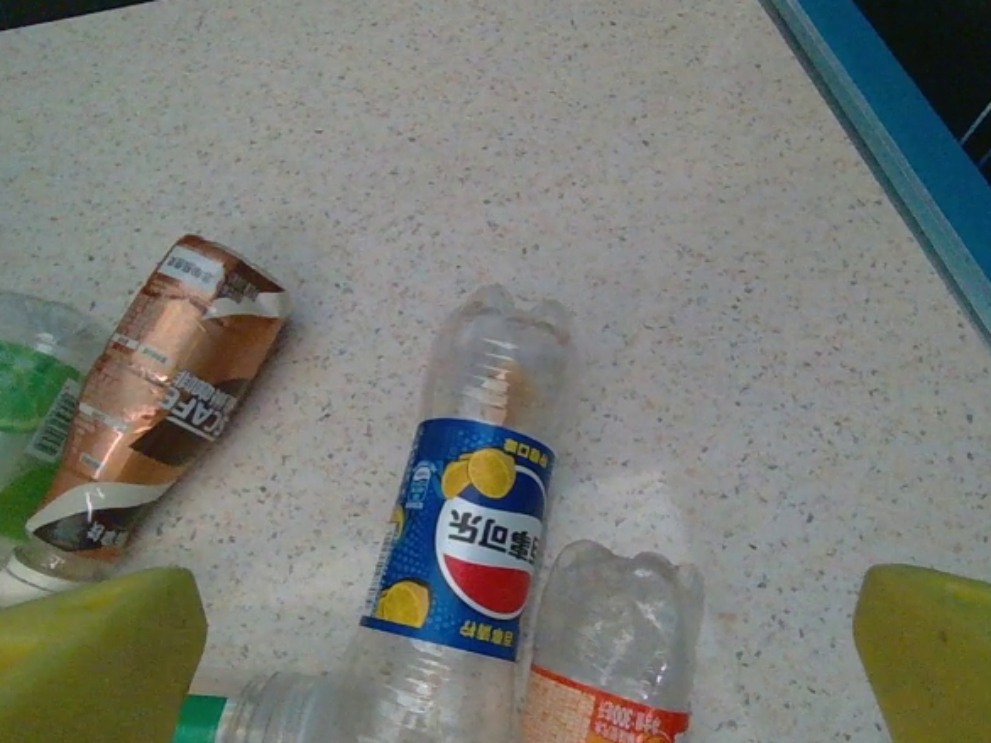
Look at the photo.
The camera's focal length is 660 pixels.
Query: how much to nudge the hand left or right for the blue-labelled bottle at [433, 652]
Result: 2.9 cm left
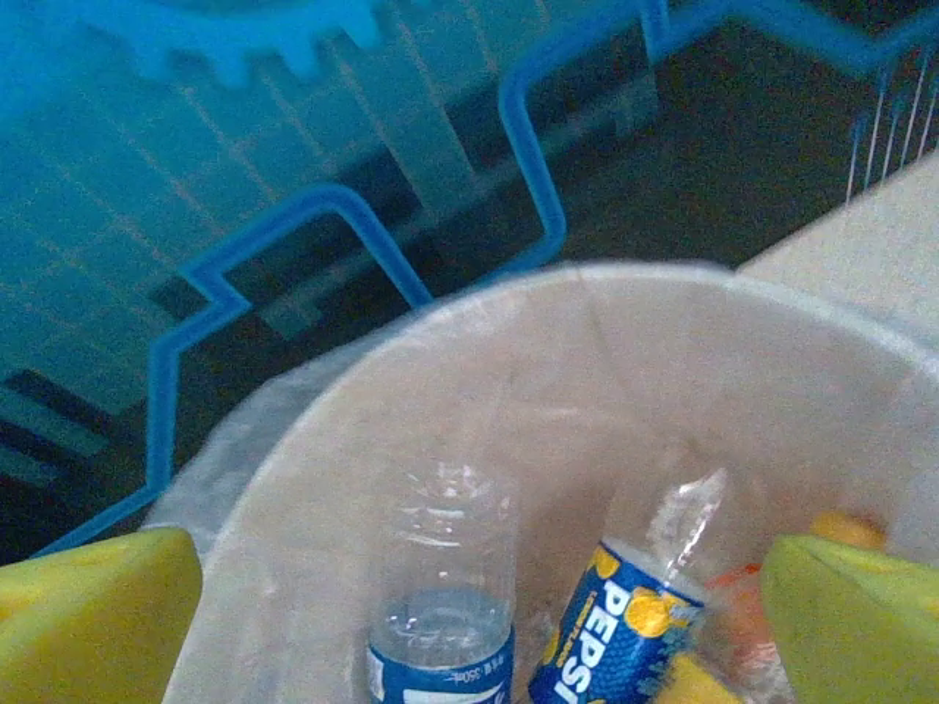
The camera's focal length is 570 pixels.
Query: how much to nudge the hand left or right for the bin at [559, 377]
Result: 3.5 cm right
